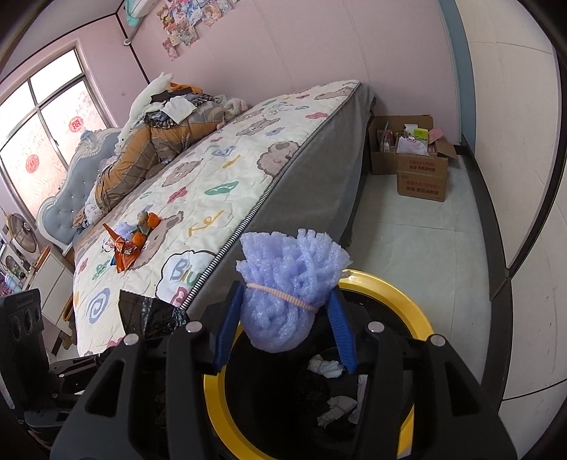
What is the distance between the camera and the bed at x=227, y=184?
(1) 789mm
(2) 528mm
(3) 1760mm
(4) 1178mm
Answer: (2)
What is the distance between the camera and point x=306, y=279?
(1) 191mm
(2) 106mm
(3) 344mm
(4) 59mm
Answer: (2)
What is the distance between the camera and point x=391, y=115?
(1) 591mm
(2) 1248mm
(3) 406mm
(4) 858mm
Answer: (2)
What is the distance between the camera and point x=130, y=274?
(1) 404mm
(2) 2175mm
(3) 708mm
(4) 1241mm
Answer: (1)
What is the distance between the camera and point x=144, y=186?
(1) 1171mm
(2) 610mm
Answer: (1)
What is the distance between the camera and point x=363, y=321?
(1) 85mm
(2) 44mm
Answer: (1)
